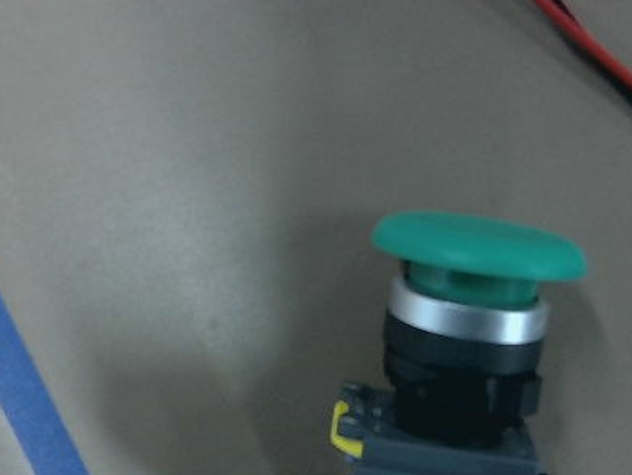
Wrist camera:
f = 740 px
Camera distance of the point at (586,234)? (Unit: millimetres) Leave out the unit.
155
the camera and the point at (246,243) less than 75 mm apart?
no
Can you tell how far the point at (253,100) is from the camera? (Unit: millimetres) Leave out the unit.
153
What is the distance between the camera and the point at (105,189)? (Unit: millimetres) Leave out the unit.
154
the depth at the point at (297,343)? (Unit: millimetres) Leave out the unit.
157
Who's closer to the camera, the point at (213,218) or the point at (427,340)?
point at (427,340)
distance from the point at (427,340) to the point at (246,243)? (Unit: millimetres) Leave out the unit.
47
